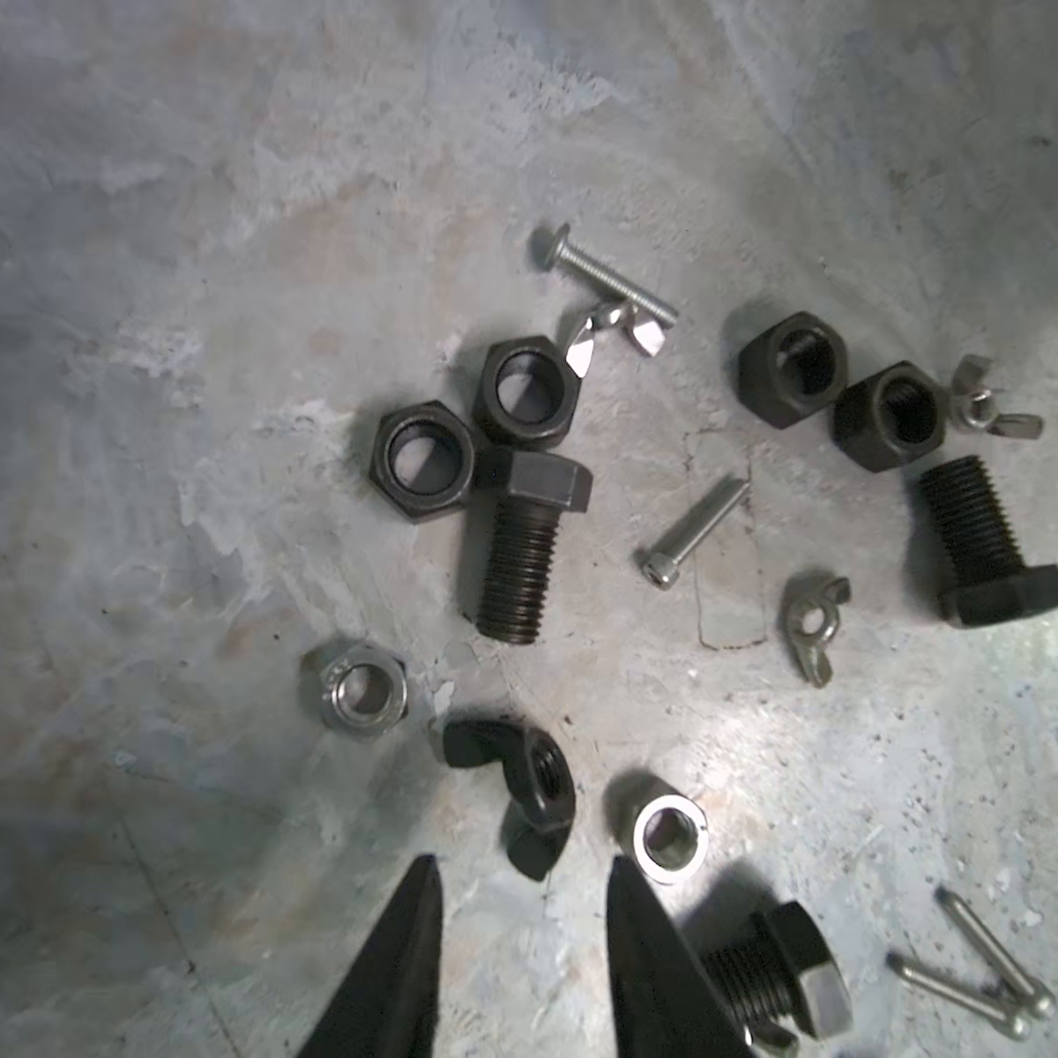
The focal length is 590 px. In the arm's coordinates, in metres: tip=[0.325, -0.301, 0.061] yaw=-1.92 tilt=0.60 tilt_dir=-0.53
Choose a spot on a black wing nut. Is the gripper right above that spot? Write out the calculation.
Black wing nut: pixel (541, 778)
Spot straight below the gripper: (509, 801)
Gap right in the image: about 0.008 m
Gap up in the image: about 0.004 m
Image right, in the arm's axes = (cos(yaw), sin(yaw)) = (cos(-1.92), sin(-1.92)) = (-0.342, -0.940)
Image up, in the arm's axes = (-sin(yaw), cos(yaw)) = (0.940, -0.342)
Move = gap right * image right + gap up * image up = 0.008 * (-0.342, -0.940) + 0.004 * (0.940, -0.342) = (0.001, -0.009) m
New position = tip + move = (0.325, -0.301) + (0.001, -0.009) = (0.326, -0.310) m
Distance to move = sqrt(0.001^2 + (-0.009)^2) = 0.009 m
Lined up (within 0.02 m)? 0.009 < 0.02, so yes
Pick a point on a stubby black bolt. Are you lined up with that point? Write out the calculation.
Stubby black bolt: pixel (519, 548)
Spot straight below the gripper: (509, 801)
Gap right in the image: about 0.002 m
Gap up in the image: about 0.052 m
Image right, in the arm's axes = (cos(yaw), sin(yaw)) = (cos(-1.92), sin(-1.92)) = (-0.342, -0.940)
Image up, in the arm's axes = (-sin(yaw), cos(yaw)) = (0.940, -0.342)
Move = gap right * image right + gap up * image up = 0.002 * (-0.342, -0.940) + 0.052 * (0.940, -0.342) = (0.048, -0.020) m
New position = tip + move = (0.325, -0.301) + (0.048, -0.020) = (0.373, -0.321) m
Distance to move = sqrt(0.048^2 + (-0.020)^2) = 0.052 m
Lined up (within 0.02 m)? 0.052 >= 0.02, so no
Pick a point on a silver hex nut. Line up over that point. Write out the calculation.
Silver hex nut: pixel (669, 835)
Spot straight below the gripper: (509, 801)
Gap right in the image: about 0.042 m
Gap up in the image: about -0.013 m
Image right, in the arm's axes = (cos(yaw), sin(yaw)) = (cos(-1.92), sin(-1.92)) = (-0.342, -0.940)
Image up, in the arm's axes = (-sin(yaw), cos(yaw)) = (0.940, -0.342)
Move = gap right * image right + gap up * image up = 0.042 * (-0.342, -0.940) + (-0.013) * (0.940, -0.342) = (-0.027, -0.035) m
New position = tip + move = (0.325, -0.301) + (-0.027, -0.035) = (0.298, -0.336) m
Distance to move = sqrt((-0.027)^2 + (-0.035)^2) = 0.044 m
Lined up before the move (within 0.02 m)? 0.044 >= 0.02, so no
